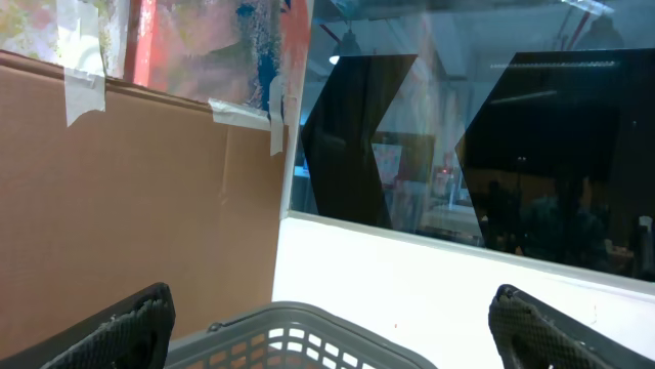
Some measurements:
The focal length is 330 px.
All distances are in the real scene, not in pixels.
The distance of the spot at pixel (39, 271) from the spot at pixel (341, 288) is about 60 cm.
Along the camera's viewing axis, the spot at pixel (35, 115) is 41 cm out.
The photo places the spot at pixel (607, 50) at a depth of 63 cm.
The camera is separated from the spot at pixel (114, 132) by 49 cm.
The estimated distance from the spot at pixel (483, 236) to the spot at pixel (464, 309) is 16 cm.
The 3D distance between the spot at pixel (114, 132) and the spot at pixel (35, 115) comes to 10 cm.
